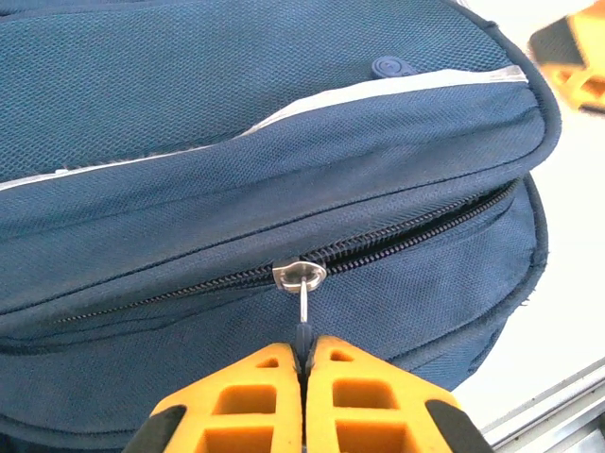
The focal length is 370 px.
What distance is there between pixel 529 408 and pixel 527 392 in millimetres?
15

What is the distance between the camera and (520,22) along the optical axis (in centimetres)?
46.7

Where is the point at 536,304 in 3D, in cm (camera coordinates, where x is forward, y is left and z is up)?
(34.4, -22.2, -7.3)

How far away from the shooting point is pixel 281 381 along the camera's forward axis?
71 millimetres

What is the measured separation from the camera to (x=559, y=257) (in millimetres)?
372

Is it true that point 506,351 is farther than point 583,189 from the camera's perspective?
No

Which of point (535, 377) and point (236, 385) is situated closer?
point (236, 385)

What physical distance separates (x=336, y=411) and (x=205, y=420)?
0.021m

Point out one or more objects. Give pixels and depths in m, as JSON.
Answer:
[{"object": "silver slider", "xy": [299, 276], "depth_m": 0.107}]

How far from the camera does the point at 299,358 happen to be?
8.2 cm

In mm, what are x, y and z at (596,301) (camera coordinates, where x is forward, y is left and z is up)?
(372, -301, -76)

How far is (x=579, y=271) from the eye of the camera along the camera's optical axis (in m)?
0.376

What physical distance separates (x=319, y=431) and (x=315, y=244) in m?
0.062

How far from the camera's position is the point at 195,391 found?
6.8 centimetres

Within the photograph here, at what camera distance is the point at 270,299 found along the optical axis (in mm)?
132

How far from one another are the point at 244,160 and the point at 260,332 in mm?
60

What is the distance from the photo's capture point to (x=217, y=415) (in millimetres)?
60

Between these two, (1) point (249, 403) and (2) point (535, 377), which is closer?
(1) point (249, 403)
